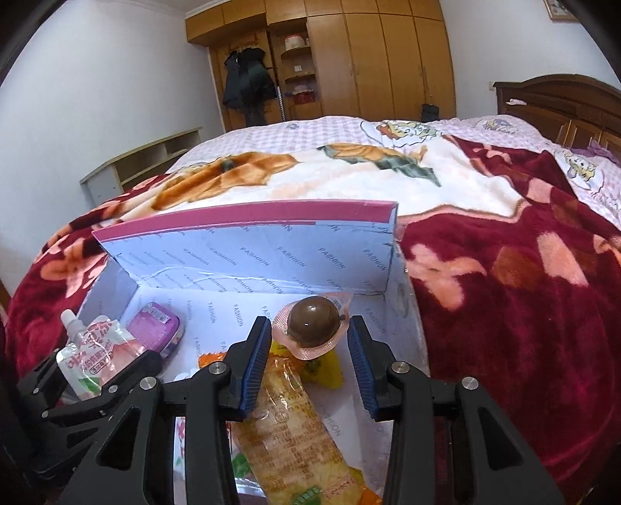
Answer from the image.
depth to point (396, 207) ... 10.8 cm
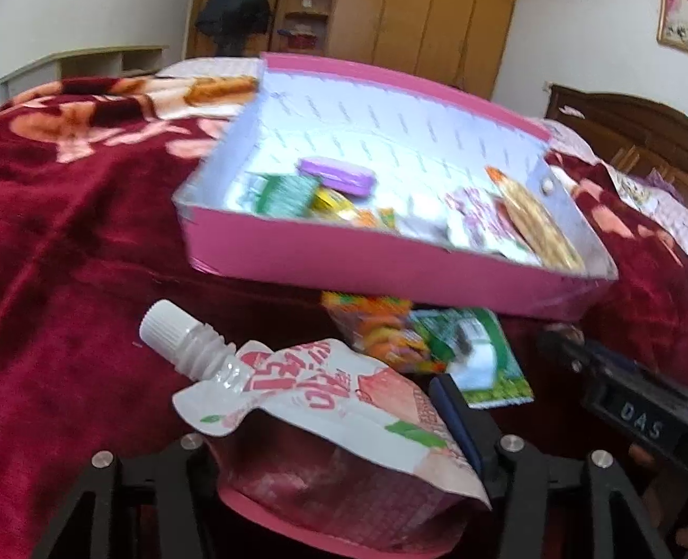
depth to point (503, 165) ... 28.2 cm
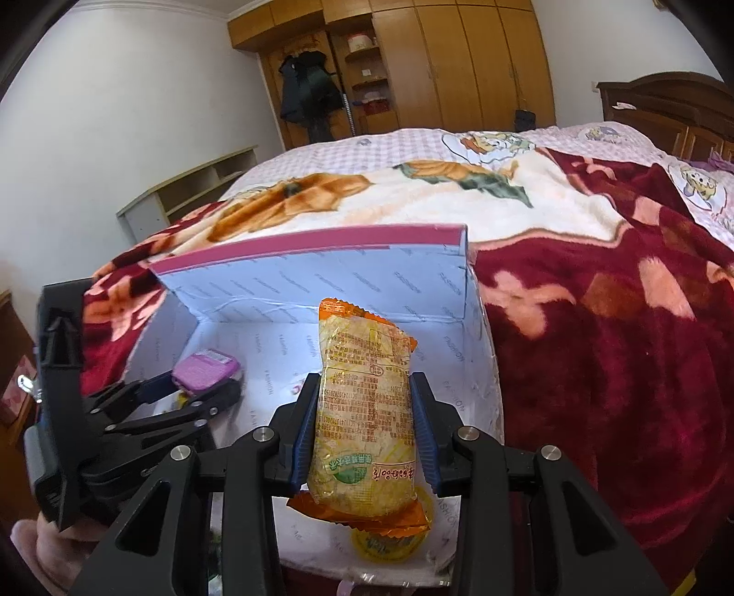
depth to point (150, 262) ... 41.7 cm
